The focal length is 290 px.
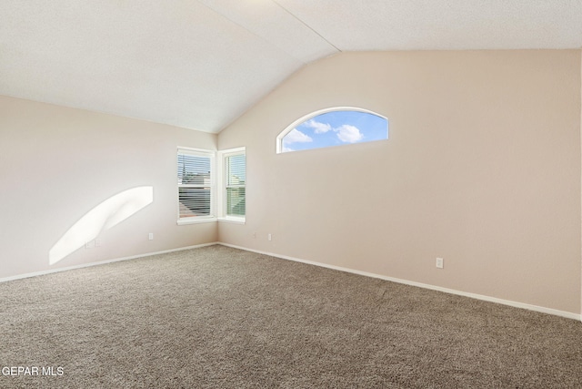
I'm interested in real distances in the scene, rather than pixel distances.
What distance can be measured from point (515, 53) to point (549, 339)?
2508 millimetres

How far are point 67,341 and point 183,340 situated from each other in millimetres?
847

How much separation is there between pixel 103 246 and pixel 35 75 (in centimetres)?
241

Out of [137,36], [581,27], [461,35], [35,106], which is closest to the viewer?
[581,27]

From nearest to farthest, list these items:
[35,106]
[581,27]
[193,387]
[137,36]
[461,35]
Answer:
[193,387] < [581,27] < [461,35] < [137,36] < [35,106]

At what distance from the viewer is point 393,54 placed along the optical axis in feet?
11.5

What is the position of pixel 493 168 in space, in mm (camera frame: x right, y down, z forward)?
(2020, -254, 2854)

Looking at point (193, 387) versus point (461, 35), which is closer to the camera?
point (193, 387)

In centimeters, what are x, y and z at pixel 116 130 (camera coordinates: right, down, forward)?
(-271, -99, 445)

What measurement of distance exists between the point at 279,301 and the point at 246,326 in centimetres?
57

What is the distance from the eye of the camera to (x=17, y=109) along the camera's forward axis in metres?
3.56

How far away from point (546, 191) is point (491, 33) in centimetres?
149

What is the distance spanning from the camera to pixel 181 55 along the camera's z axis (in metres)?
3.50

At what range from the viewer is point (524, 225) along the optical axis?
2.71 metres

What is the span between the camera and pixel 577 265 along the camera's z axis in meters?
2.49

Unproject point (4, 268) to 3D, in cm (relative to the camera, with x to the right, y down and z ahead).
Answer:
(-353, 91, 352)

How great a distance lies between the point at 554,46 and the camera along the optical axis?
8.11 ft

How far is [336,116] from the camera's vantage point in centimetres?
415

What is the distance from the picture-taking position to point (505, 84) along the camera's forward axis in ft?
9.12

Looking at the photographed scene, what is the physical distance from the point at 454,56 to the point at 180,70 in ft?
10.8

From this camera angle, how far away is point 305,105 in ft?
14.5

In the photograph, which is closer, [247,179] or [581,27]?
[581,27]

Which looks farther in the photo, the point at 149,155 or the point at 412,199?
the point at 149,155
